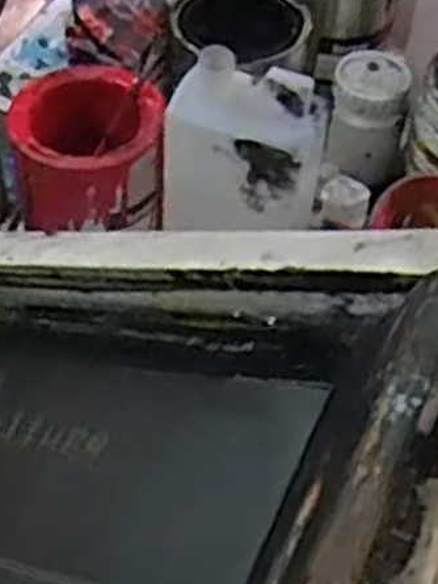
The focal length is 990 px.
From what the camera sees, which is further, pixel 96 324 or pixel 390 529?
pixel 96 324

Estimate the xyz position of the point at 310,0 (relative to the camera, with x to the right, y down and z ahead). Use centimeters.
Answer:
(7.6, -24.3, 81.1)

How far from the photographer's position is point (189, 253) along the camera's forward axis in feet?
1.725

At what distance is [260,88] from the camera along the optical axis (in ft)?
2.013

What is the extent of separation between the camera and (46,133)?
0.685 metres

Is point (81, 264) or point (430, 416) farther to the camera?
point (81, 264)

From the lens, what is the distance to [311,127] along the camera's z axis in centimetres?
61.8

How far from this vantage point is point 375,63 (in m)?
0.805

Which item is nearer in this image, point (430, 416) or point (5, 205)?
point (430, 416)

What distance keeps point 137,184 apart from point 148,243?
5.95 inches

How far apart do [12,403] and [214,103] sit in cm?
21.8

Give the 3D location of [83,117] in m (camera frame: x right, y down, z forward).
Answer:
(-0.098, -0.127, 0.706)

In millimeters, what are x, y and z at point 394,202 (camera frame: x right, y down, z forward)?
(134, -69, 760)

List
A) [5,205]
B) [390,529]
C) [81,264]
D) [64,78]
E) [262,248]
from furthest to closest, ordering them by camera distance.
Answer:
[5,205] → [64,78] → [81,264] → [262,248] → [390,529]

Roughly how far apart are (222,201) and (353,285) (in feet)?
0.656

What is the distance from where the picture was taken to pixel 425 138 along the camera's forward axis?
77.7 cm

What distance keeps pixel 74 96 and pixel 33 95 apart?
0.099 feet

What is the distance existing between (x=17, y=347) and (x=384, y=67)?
0.396m

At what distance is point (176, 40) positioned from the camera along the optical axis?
778 mm

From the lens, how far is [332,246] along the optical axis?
48.5 cm

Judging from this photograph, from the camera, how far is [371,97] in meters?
0.791

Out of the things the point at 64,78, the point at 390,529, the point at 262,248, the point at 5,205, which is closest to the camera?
the point at 390,529

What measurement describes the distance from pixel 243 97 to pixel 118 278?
5.76 inches
